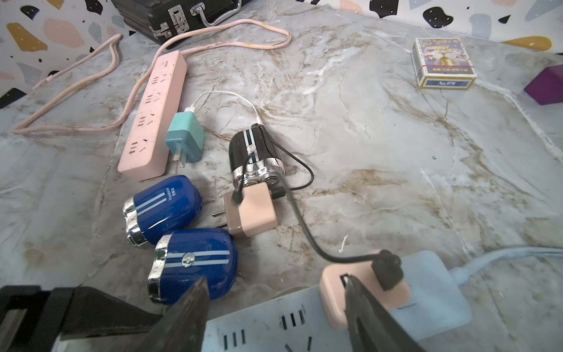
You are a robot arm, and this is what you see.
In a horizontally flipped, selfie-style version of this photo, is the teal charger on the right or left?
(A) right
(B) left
A
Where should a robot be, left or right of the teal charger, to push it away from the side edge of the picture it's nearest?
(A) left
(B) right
A
